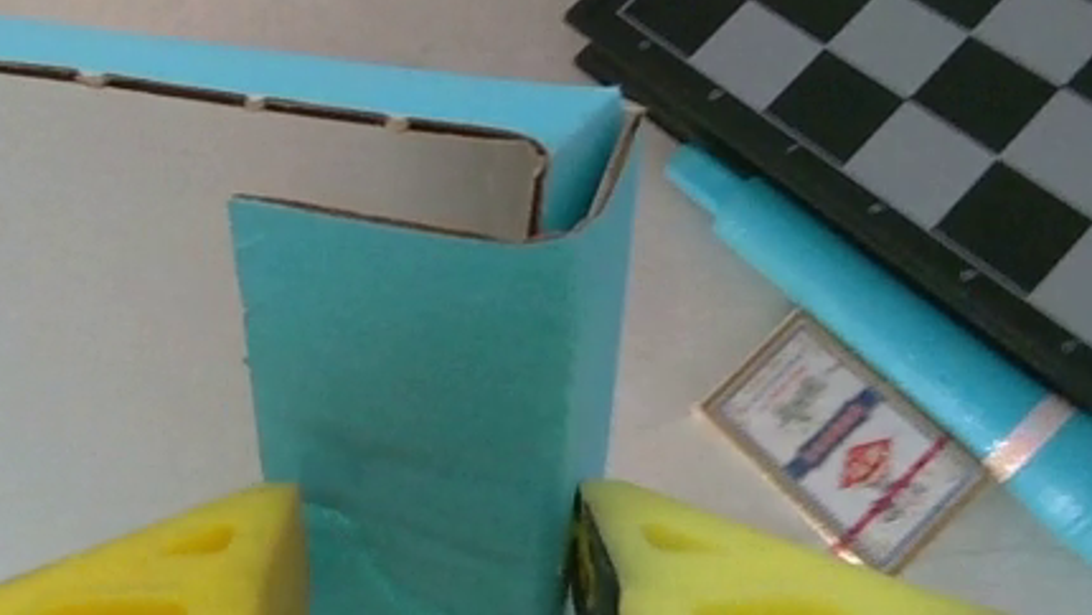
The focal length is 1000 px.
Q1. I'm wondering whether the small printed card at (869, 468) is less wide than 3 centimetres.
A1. No.

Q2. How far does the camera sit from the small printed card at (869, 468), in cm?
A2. 36.9 centimetres.

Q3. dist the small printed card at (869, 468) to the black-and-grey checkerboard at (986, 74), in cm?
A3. 16.3 centimetres.

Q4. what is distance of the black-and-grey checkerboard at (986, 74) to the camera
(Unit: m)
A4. 0.398 metres.

